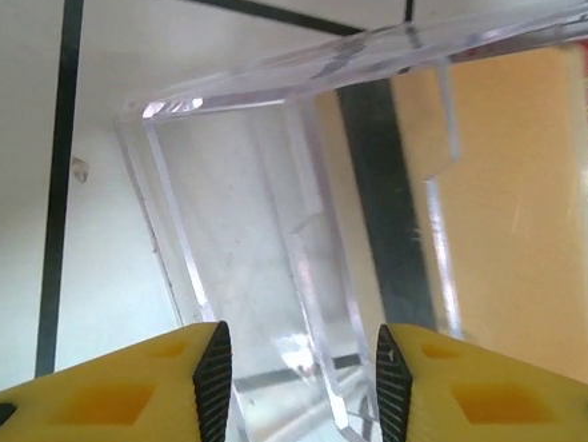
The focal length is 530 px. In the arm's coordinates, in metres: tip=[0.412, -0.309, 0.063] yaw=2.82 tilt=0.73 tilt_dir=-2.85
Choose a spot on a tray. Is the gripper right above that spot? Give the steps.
Tray: pixel (232, 219)
Spot straight below the gripper: (189, 280)
Offset right in the image ≈ 0.012 m
Offset up in the image ≈ 0.015 m
Image right, in the arm's axes = (cos(yaw), sin(yaw)) = (cos(2.82), sin(2.82)) = (-0.949, 0.316)
Image up, in the arm's axes = (-sin(yaw), cos(yaw)) = (-0.316, -0.949)
Move = offset right · image right + offset up · image up = 0.012 · (-0.949, 0.316) + 0.015 · (-0.316, -0.949) = (-0.016, -0.010) m
Target = tip + move = (0.412, -0.309) + (-0.016, -0.010) = (0.396, -0.319) m
Length of the move = √((-0.016)² + (-0.010)²) = 0.019 m
Lined up (within 0.02 m)? 0.019 < 0.02, so yes
